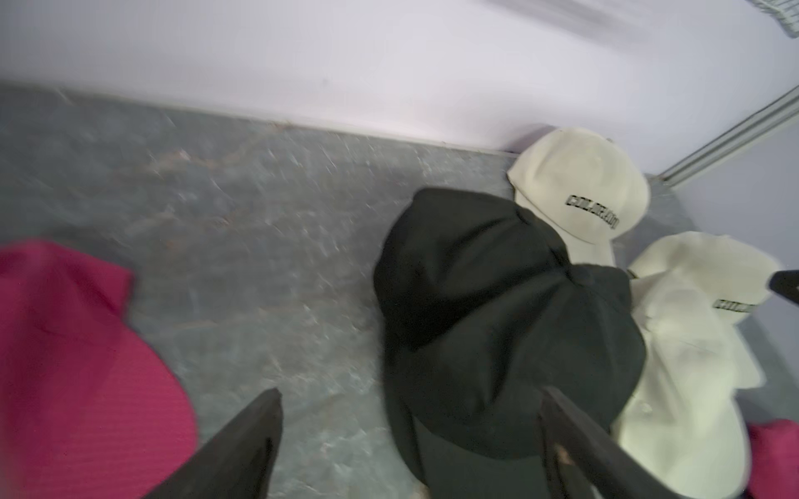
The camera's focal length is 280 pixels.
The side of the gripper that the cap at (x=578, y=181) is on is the right.
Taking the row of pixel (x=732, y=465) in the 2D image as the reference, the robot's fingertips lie above it.
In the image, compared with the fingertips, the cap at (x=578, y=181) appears higher.
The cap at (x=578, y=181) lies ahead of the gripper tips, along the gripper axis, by 12.2 in.
